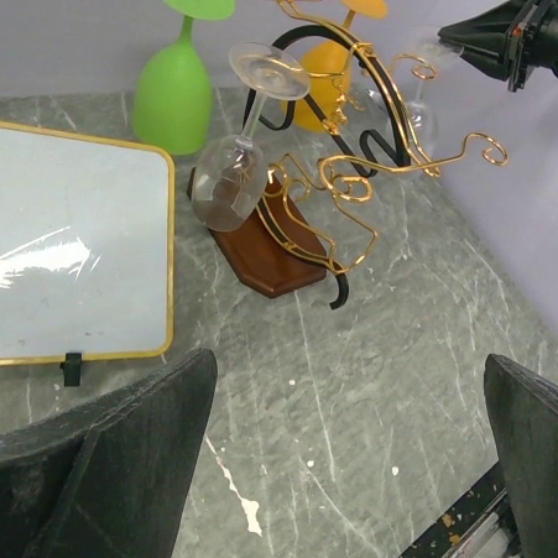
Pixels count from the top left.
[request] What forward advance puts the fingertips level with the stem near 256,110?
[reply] Projected onto the approach axis, the distance from the fingertips to the stem near 256,110 comes to 12.6 in.
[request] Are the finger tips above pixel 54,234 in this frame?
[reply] No.
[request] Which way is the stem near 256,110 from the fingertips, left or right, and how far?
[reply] Compared with the fingertips, the stem near 256,110 sits off to the side by 3.5 in left.
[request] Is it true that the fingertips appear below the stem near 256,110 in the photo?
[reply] Yes.
